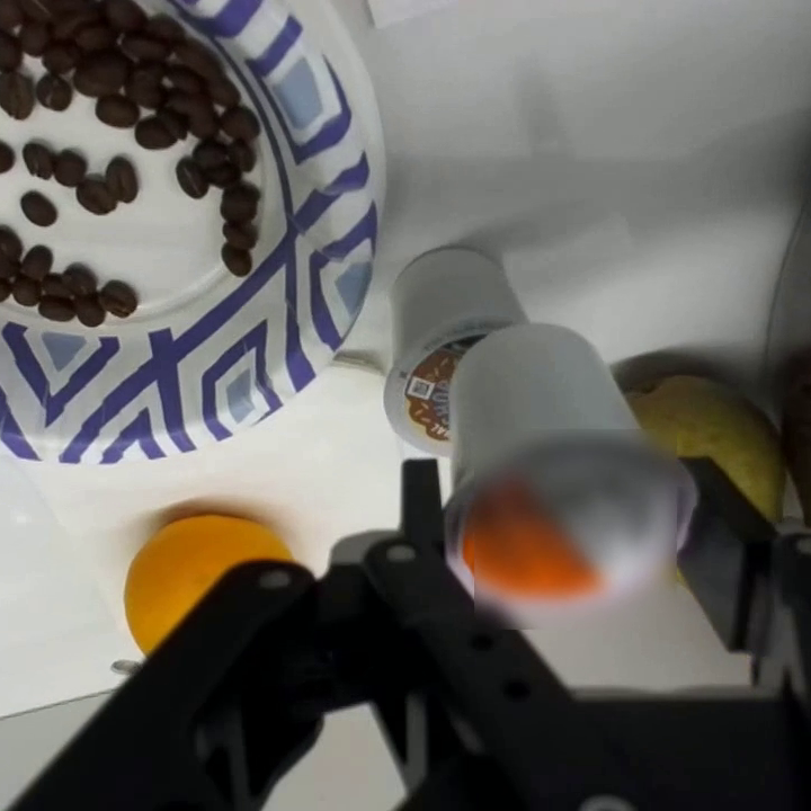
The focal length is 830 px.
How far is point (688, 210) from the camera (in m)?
0.24
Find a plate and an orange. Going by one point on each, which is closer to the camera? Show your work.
Plate: pixel (146, 386), depth ≈ 24.0 cm
Orange: pixel (202, 544), depth ≈ 28.7 cm
Comparison: 24.0 < 28.7
Closer to the camera: plate
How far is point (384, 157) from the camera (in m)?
0.20
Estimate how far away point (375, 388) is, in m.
0.27
